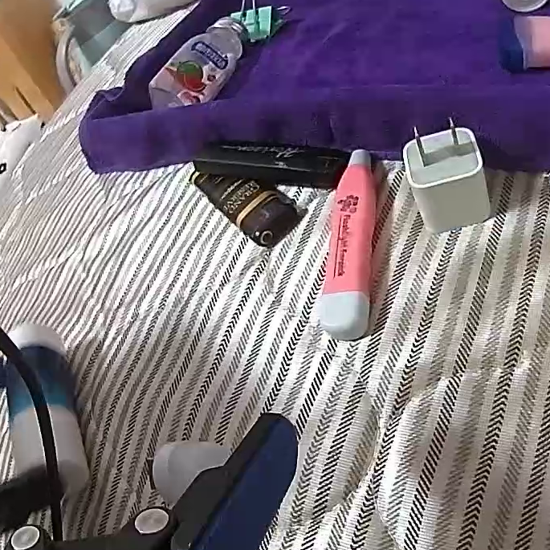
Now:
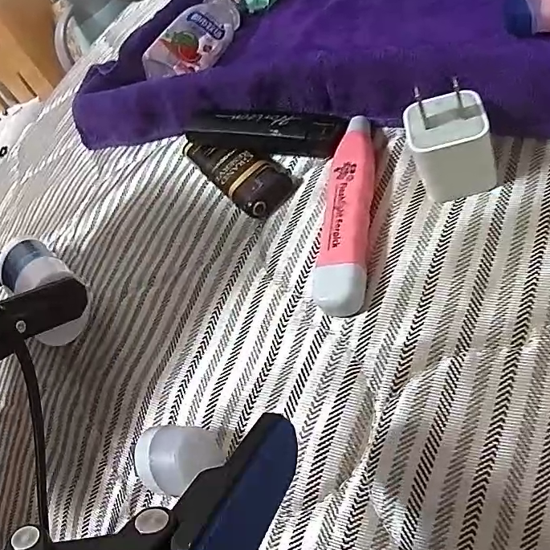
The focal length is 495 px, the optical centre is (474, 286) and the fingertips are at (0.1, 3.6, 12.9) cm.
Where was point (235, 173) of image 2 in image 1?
[242, 202]
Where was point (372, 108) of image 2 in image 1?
[373, 142]
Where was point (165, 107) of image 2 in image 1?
[172, 136]
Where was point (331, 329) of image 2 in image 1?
[337, 352]
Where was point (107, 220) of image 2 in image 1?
[116, 244]
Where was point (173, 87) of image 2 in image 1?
[180, 117]
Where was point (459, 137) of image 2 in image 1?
[455, 174]
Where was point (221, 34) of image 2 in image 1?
[224, 63]
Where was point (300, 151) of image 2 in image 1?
[304, 182]
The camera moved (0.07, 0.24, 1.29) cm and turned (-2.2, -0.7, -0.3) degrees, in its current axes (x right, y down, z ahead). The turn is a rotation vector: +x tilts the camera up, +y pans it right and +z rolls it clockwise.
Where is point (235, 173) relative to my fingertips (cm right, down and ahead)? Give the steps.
In image 1: (242, 202)
Lens distortion: too large to triangulate
Depth by eye ≈ 18.8 cm
Right of the camera ≈ -10.1 cm
Down from the camera ≈ -4.8 cm
From the fingertips = (right, down, depth) − fingertips = (-10.1, -4.8, 18.8) − (0.1, 3.6, 12.9) = (-10.2, -8.4, 5.9) cm
Is that point where the fingertips would close? no
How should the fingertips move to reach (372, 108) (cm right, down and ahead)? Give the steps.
In image 1: (373, 142)
Lens distortion: too large to triangulate
Depth by eye ≈ 18.7 cm
Right of the camera ≈ -4.1 cm
Down from the camera ≈ -7.2 cm
From the fingertips = (right, down, depth) − fingertips = (-4.1, -7.2, 18.7) − (0.1, 3.6, 12.9) = (-4.2, -10.8, 5.8) cm
Is that point where the fingertips would close? no
